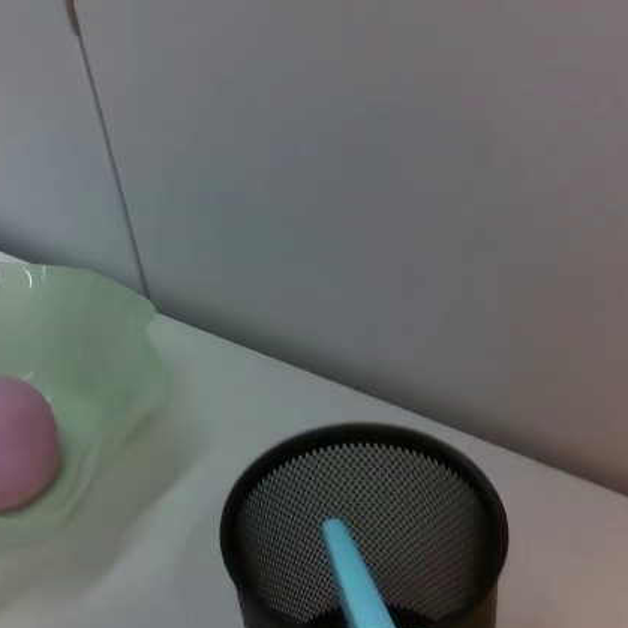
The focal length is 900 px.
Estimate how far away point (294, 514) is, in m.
0.31
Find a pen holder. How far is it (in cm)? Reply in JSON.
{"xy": [424, 517], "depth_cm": 30.3}
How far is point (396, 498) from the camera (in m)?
0.31
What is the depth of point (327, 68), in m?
0.38
